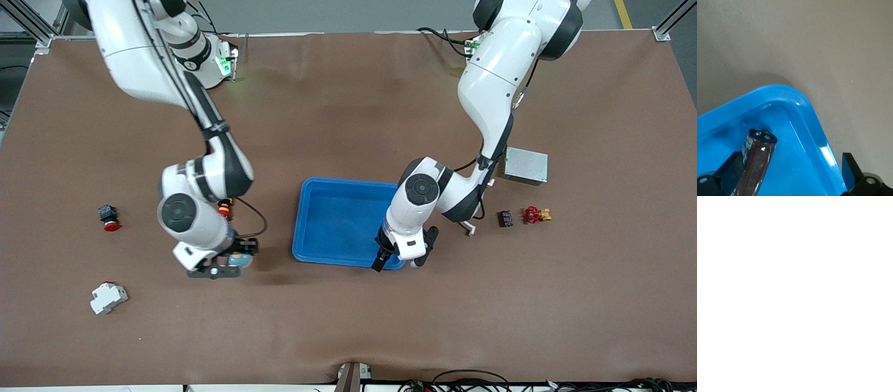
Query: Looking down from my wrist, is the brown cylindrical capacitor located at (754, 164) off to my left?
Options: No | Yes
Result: Yes
